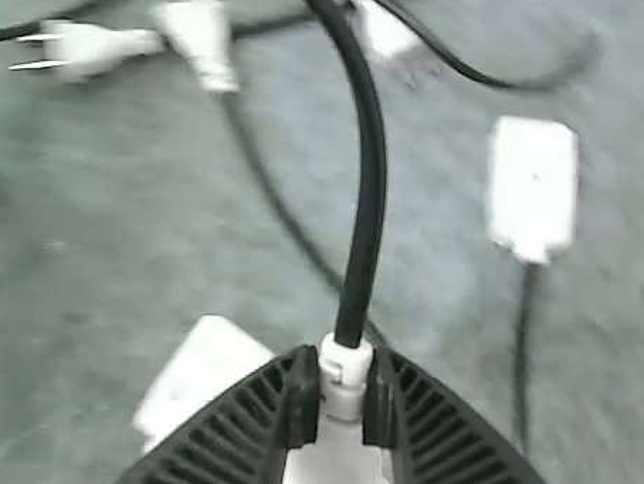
Depth of point x=599, y=215 from the viewer? Give it in cm. A rough figure will do. Tell me briefly. Answer: It's about 27 cm away.
Estimate the camera's range to point x=453, y=450. Give it in cm. A rough figure will do. Tell me briefly. Answer: Maybe 10 cm.
Estimate the camera's range to point x=204, y=215. Give it in cm. A rough figure will do. Tell me briefly. Answer: Its depth is about 27 cm.
depth of point x=115, y=261
Give it in cm. A rough figure will do. Tell me briefly. Answer: About 27 cm.
How far is point x=63, y=459 away from point x=633, y=254? Give it in cm. A rough figure will do. Tell me briefly. Answer: Roughly 25 cm.
More than 20 cm between the camera and point x=63, y=459? Return a boolean. Answer: true
What's the depth to point x=210, y=131? Give it in cm. A rough figure will do. Tell me briefly. Answer: Its depth is about 28 cm.
